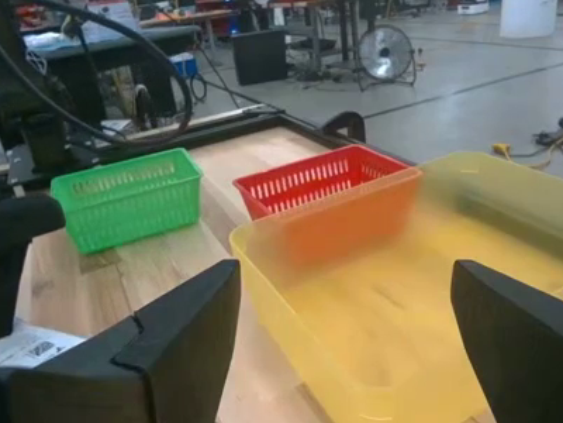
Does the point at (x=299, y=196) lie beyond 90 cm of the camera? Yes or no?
No
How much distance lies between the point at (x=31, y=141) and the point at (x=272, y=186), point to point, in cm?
About 38.8 cm, straight-line.
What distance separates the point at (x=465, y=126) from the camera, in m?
3.184 m.
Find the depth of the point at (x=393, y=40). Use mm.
4315 mm from the camera.
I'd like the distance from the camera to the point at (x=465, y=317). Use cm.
9.8 cm.
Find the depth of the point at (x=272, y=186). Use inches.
About 18.6 in.
